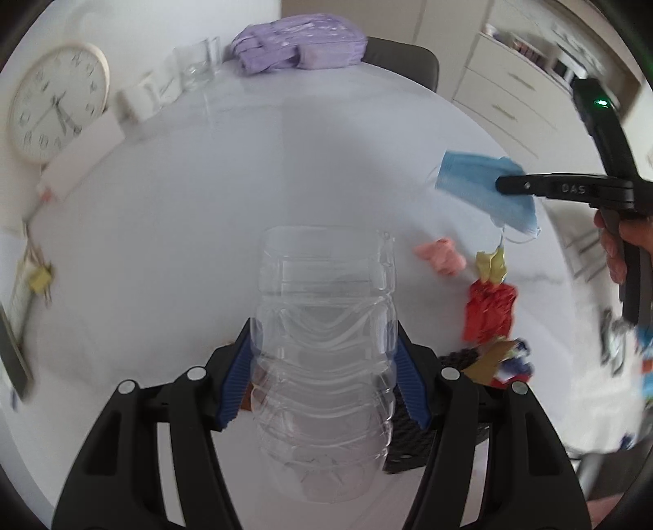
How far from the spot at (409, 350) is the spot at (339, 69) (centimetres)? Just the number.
64.8
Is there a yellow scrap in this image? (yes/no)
yes
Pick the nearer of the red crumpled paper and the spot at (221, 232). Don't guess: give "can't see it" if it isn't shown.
red crumpled paper
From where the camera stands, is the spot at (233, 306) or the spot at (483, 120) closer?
spot at (233, 306)
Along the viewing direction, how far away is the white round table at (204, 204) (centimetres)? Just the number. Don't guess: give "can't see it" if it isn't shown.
27.5
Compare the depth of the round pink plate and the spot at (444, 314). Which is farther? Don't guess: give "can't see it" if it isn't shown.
can't see it
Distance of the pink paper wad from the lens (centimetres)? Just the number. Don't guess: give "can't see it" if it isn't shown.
25.1
